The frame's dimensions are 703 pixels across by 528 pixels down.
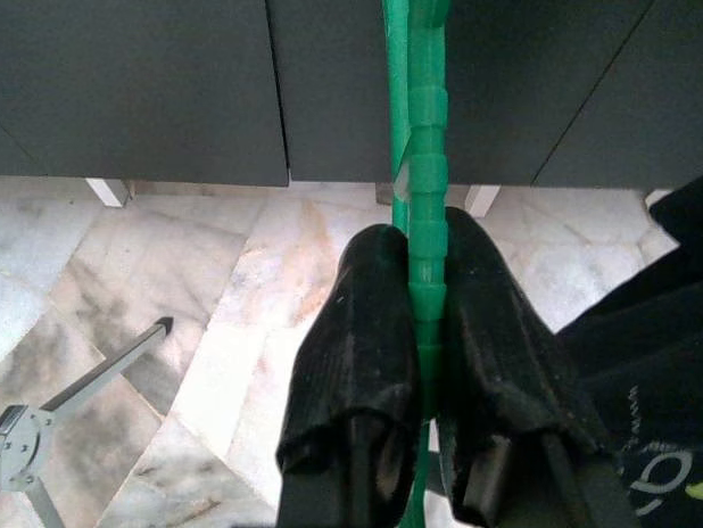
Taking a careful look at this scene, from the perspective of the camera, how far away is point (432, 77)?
0.066 m

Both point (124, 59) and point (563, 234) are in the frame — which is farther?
point (563, 234)

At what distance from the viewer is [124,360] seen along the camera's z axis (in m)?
0.697

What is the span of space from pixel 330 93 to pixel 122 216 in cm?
60.8

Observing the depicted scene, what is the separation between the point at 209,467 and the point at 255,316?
0.263 m

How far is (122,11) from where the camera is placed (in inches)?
17.90

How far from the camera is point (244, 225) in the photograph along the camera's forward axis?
0.948 m

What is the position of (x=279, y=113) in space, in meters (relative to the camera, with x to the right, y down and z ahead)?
(-0.091, -0.189, 0.576)

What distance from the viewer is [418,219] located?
69mm

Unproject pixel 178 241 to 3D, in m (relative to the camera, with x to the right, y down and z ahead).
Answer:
(-0.352, -0.045, 0.931)

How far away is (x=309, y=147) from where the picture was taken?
643 mm

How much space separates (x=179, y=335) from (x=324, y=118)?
496mm

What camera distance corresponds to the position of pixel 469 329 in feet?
0.198

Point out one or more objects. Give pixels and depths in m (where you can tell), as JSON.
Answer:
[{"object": "bright green ridged plastic hanger", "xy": [423, 162]}, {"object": "ribbed green hanger", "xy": [423, 129]}, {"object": "grey-veined white marble floor", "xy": [155, 274], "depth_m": 0.899}]

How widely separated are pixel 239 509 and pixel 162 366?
0.277 meters

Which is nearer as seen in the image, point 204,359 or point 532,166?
point 532,166

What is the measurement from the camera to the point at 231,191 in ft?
3.227

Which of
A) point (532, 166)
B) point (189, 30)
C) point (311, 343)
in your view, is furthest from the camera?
point (532, 166)
